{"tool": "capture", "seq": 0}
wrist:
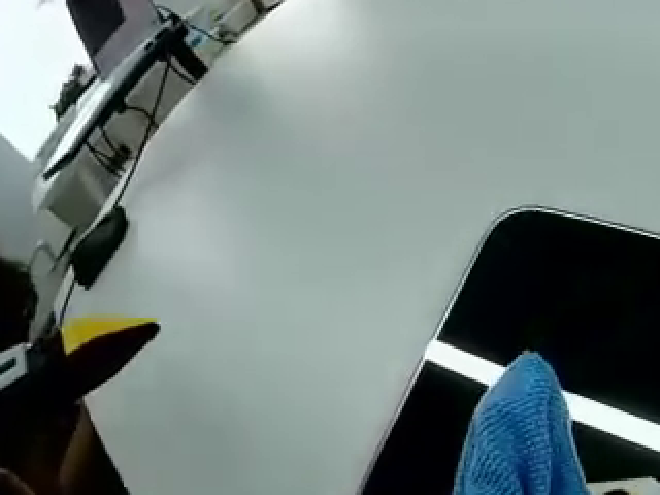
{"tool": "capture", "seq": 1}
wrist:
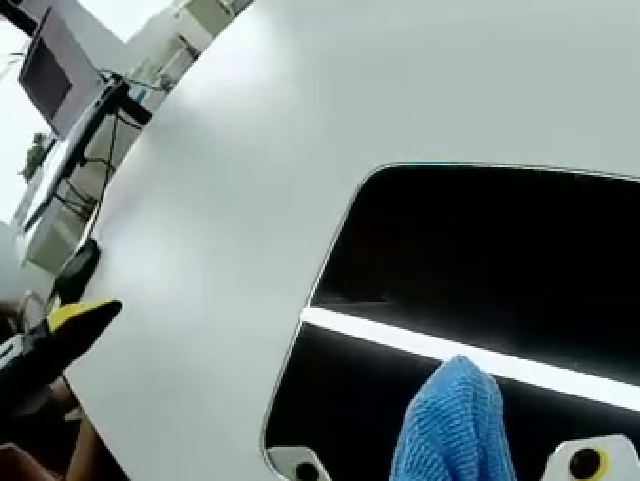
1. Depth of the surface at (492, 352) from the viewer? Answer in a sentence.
The surface at (492, 352) appears at a camera distance of 5.0 inches.
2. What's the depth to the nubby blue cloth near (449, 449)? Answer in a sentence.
The nubby blue cloth near (449, 449) appears at a camera distance of 3.6 inches.
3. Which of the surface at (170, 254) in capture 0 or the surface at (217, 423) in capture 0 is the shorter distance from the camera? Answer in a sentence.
Of the surface at (170, 254) in capture 0 and the surface at (217, 423) in capture 0, nearest the camera position is the surface at (217, 423) in capture 0.
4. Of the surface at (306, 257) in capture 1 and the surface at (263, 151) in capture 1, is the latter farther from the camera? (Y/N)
Y
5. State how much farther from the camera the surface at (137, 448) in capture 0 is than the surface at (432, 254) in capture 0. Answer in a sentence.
The surface at (137, 448) in capture 0 sits deeper in the scene than the surface at (432, 254) in capture 0, by 2.4 inches.
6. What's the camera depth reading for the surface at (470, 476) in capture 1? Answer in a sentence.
The distance from the camera to the surface at (470, 476) in capture 1 comes out to 3.4 inches.
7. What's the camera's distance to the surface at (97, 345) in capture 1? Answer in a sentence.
The depth at the surface at (97, 345) in capture 1 is 14.1 inches.
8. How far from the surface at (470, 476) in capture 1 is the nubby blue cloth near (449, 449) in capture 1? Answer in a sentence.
The straight-line distance between the nubby blue cloth near (449, 449) in capture 1 and the surface at (470, 476) in capture 1 is 0.4 inches.
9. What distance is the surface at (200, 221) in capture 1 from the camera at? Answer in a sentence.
The surface at (200, 221) in capture 1 sits 12.5 inches from the camera.
